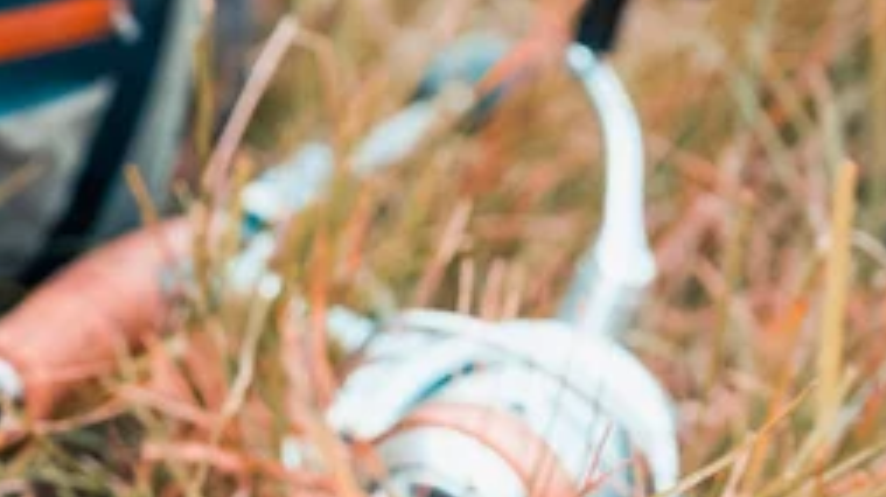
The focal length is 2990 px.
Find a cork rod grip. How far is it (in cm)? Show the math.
Position in the image: (89, 313)
Edge pixels: (12, 369), (190, 232)
Size in the image = √((190 − 12)² + (369 − 232)²) = 225 px
Physical size ≈ 6.8 cm
Distance from the camera = focal length × physical size / size in the image = 2990 × 6.8 / 225 = 90.4 cm
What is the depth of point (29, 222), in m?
0.972
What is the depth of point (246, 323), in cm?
91.3
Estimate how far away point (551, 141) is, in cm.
106.5
